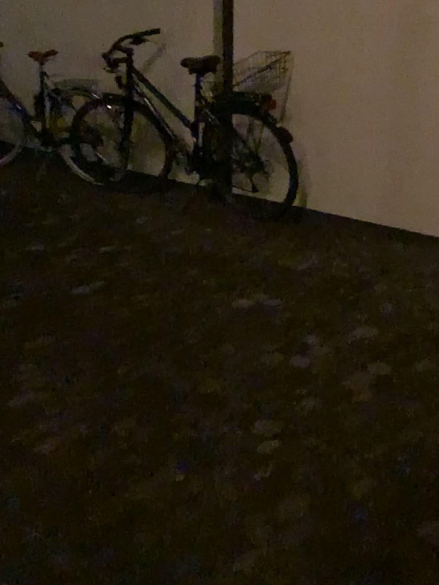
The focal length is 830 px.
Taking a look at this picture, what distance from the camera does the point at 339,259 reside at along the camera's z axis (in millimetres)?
4066

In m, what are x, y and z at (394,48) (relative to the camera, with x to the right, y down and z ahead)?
(0.85, -1.20, 3.95)

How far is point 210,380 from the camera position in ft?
9.77

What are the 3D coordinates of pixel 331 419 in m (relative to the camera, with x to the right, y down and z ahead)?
(0.36, 0.41, 2.68)

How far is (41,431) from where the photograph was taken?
2.70 m

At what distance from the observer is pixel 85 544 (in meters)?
2.17

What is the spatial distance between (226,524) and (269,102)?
2.96m

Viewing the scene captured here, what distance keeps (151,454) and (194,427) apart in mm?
194

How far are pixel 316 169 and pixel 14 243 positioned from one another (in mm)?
1693

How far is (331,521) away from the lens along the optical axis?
218 centimetres

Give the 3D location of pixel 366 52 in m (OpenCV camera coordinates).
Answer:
(0.74, -1.21, 4.08)

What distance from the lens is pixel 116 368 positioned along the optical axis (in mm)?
3092

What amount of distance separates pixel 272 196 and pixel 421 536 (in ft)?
9.04

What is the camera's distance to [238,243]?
440cm

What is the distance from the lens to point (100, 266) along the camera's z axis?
4.15 metres

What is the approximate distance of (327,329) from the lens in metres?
3.33
